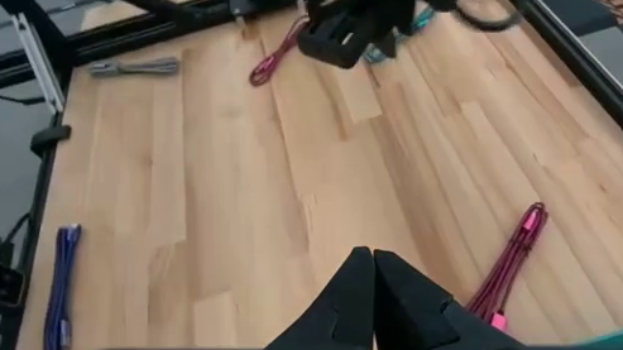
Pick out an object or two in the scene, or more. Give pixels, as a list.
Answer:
- maroon cable (509, 265)

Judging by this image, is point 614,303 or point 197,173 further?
point 197,173

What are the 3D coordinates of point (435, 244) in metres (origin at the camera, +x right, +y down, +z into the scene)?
(0.131, 0.074, 0.424)

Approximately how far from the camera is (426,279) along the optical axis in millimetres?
81

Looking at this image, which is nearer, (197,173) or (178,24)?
(197,173)

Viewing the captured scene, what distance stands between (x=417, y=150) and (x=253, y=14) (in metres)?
0.407

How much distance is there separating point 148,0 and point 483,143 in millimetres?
562

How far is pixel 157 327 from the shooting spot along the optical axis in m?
0.430

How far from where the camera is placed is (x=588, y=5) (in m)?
1.872

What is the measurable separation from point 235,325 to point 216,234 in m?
0.112

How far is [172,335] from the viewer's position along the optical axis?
422 mm

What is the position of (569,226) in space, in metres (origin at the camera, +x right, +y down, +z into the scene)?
(0.268, 0.054, 0.406)

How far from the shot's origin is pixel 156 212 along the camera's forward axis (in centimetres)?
51.8

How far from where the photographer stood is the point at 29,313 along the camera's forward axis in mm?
469

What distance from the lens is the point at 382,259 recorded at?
9.6 cm

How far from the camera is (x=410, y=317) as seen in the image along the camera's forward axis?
0.068 metres

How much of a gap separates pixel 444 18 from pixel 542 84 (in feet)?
0.629

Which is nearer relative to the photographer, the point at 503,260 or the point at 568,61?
the point at 503,260
